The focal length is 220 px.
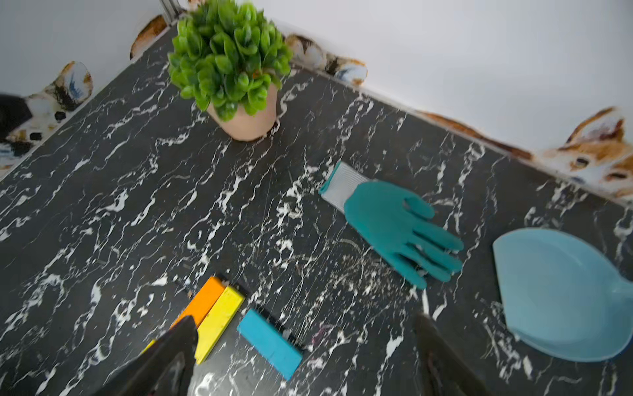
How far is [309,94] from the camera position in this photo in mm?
451

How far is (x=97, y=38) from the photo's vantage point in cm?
48.4

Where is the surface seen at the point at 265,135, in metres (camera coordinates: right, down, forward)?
(-0.080, -0.116, 0.422)

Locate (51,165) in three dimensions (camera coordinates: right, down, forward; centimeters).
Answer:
(-49.1, -6.3, 42.4)

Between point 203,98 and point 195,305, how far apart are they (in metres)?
0.258

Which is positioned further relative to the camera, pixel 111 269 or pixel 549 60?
pixel 111 269

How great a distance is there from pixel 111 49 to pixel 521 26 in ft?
2.528

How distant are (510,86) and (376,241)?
29.5 centimetres

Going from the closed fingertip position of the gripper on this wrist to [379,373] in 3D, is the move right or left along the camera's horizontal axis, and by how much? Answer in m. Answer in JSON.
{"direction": "right", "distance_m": 0.092}

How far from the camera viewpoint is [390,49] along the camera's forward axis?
1.262 feet

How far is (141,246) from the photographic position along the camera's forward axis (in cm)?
35.9

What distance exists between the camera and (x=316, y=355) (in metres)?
0.294

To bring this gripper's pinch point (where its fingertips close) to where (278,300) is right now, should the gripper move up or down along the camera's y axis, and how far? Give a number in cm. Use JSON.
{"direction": "down", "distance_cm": 8.4}

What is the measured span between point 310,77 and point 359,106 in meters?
0.122

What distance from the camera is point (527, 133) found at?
36.2 cm

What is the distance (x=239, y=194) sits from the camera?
38.3cm

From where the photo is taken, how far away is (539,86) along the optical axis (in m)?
0.311

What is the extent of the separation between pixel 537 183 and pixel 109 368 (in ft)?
2.263

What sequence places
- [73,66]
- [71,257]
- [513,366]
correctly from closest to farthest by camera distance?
[513,366]
[71,257]
[73,66]

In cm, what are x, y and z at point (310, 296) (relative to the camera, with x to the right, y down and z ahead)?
(0.4, 12.9, 32.0)

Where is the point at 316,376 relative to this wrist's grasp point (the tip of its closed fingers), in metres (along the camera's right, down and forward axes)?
(0.011, 0.161, 0.191)

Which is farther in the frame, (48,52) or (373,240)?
(48,52)

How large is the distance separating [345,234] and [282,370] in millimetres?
189

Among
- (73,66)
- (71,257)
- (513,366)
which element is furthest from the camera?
(73,66)

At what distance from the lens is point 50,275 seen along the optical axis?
351mm

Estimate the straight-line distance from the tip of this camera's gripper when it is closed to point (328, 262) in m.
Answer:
0.244

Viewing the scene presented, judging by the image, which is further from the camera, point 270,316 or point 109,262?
point 109,262
